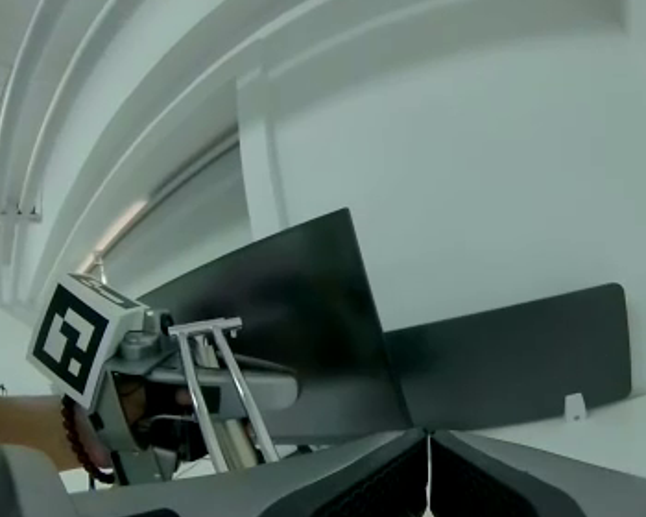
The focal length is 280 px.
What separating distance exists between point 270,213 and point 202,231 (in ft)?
1.92

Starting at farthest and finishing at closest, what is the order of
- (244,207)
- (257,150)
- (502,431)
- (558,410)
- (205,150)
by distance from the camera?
(205,150), (244,207), (257,150), (502,431), (558,410)

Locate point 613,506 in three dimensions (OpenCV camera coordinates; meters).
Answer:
(0.057, 0.055, 0.024)

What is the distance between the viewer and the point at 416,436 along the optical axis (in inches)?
3.42

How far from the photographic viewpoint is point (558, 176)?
1.263ft

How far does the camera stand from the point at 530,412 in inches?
14.54

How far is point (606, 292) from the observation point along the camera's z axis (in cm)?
29.9

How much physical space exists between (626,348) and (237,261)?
0.69 metres

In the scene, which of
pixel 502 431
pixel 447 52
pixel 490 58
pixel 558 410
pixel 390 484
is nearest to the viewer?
pixel 390 484

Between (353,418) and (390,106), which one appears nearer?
(353,418)

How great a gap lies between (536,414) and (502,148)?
0.53 metres

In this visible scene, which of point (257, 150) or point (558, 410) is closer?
point (558, 410)

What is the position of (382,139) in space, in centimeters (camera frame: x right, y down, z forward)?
(11.5, -25.6, 57.5)

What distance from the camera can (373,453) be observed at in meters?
0.08

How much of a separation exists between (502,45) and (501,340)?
2.016 ft

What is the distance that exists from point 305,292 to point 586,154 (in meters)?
0.56

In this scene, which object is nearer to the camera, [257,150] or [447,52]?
[447,52]

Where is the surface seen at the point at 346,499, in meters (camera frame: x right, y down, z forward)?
(0.001, 0.060, 0.058)

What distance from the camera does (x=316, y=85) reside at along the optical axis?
2.198ft

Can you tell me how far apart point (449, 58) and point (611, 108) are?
355 millimetres

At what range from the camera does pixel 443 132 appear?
50.5cm

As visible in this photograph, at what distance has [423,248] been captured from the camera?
528 millimetres

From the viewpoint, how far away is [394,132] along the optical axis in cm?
56.2
